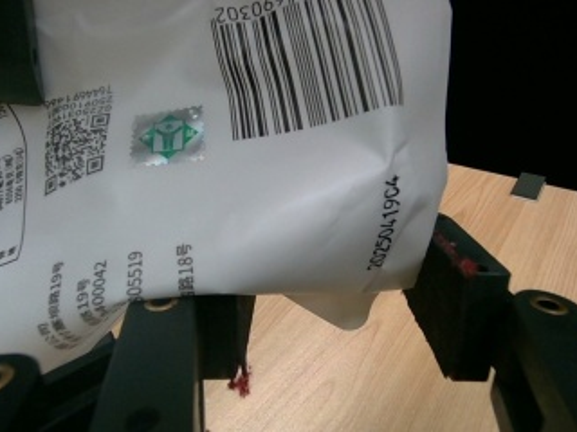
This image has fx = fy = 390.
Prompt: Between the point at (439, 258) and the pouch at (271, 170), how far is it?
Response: about 3.9 cm

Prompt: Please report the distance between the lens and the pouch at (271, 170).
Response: about 6.1 cm

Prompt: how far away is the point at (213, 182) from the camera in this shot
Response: about 6.2 cm

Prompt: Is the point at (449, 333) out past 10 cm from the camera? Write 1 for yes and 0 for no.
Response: 0

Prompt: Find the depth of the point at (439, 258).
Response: about 7.6 cm

